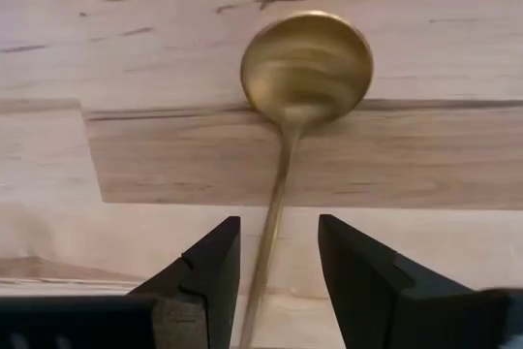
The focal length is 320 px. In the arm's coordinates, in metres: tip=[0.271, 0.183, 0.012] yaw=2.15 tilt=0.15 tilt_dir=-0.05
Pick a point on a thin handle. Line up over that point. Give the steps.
Thin handle: pixel (272, 233)
Where the gripper would land: (282, 197)
Gap right in the image ≈ -0.003 m
Gap up in the image ≈ -0.018 m
Image right, in the arm's axes = (cos(yaw), sin(yaw)) = (cos(2.15), sin(2.15)) = (-0.547, 0.837)
Image up, in the arm's axes = (-sin(yaw), cos(yaw)) = (-0.837, -0.547)
Move = gap right · image right + gap up · image up = -0.003 · (-0.547, 0.837) + (-0.018) · (-0.837, -0.547) = (0.017, 0.007) m
Target = tip + move = (0.271, 0.183) + (0.017, 0.007) = (0.288, 0.190) m
Length of the move = √(0.017² + 0.007²) = 0.018 m
Already lined up (within 0.02 m)? 0.018 < 0.02, so yes
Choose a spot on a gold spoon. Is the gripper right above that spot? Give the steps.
Gold spoon: pixel (307, 63)
Where the gripper would land: (282, 197)
Gap right in the image ≈ 0.006 m
Gap up in the image ≈ 0.052 m
Image right, in the arm's axes = (cos(yaw), sin(yaw)) = (cos(2.15), sin(2.15)) = (-0.547, 0.837)
Image up, in the arm's axes = (-sin(yaw), cos(yaw)) = (-0.837, -0.547)
Move = gap right · image right + gap up · image up = 0.006 · (-0.547, 0.837) + 0.052 · (-0.837, -0.547) = (-0.047, -0.023) m
Target = tip + move = (0.271, 0.183) + (-0.047, -0.023) = (0.224, 0.160) m
Length of the move = √((-0.047)² + (-0.023)²) = 0.052 m
Lined up (within 0.02 m)? 0.052 ≥ 0.02, so no
